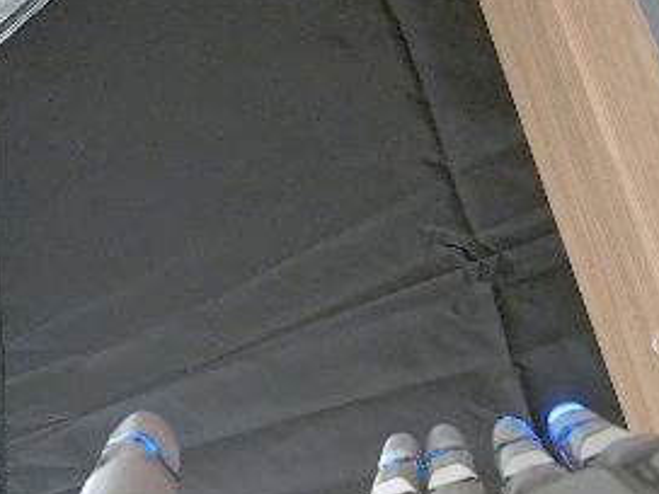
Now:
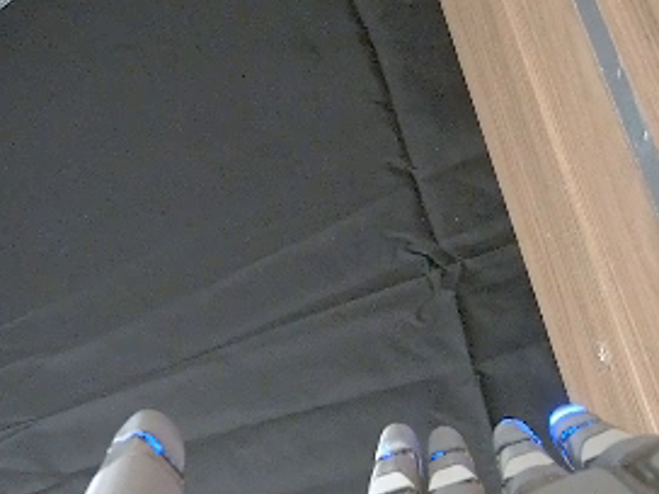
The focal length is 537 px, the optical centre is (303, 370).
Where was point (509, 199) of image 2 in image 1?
[551, 190]
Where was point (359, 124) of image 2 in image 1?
[392, 118]
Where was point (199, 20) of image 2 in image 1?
[229, 19]
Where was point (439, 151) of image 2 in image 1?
[474, 142]
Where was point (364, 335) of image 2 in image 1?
[400, 329]
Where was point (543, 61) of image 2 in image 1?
[595, 51]
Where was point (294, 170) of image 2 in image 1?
[326, 166]
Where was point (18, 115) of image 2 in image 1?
[51, 119]
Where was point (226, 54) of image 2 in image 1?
[256, 52]
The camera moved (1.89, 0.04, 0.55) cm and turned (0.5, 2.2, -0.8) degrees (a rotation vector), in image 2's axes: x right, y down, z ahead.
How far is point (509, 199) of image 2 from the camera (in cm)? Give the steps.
Same point in image 1: (551, 190)
Lens distortion: small, but non-square pixels can throw off triangulation
Estimated depth ≈ 47.2 cm
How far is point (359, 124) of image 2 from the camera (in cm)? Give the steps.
Same point in image 1: (392, 118)
Lens distortion: small, but non-square pixels can throw off triangulation
Estimated depth ≈ 66.6 cm
